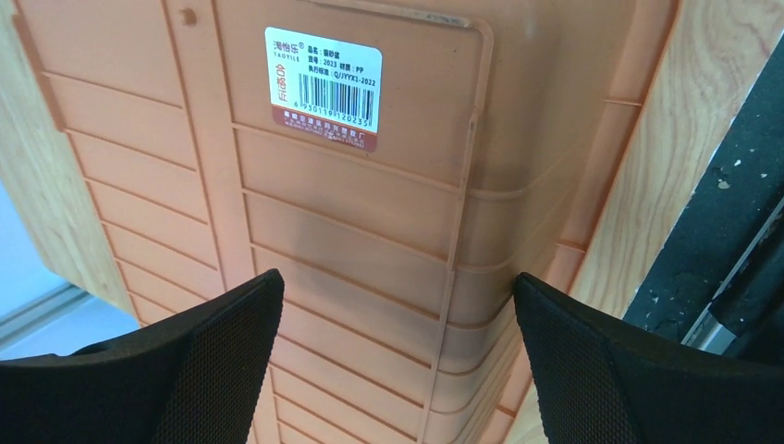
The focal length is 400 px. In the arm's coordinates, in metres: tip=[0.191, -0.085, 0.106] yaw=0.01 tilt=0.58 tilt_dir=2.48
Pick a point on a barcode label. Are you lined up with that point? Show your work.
Barcode label: pixel (347, 99)
Where the gripper would land: (397, 275)
Gap right in the image ≈ -0.011 m
Gap up in the image ≈ 0.065 m
Image right, in the arm's axes = (cos(yaw), sin(yaw)) = (cos(0.01), sin(0.01)) = (1.000, 0.010)
Image up, in the arm's axes = (-sin(yaw), cos(yaw)) = (-0.010, 1.000)
Move = gap right × image right + gap up × image up = -0.011 × (1.000, 0.010) + 0.065 × (-0.010, 1.000) = (-0.012, 0.065) m
New position = tip + move = (0.191, -0.085) + (-0.012, 0.065) = (0.179, -0.020) m
Length of the move = √((-0.012)² + 0.065²) = 0.066 m
Lined up (within 0.02 m)? 0.066 ≥ 0.02, so no
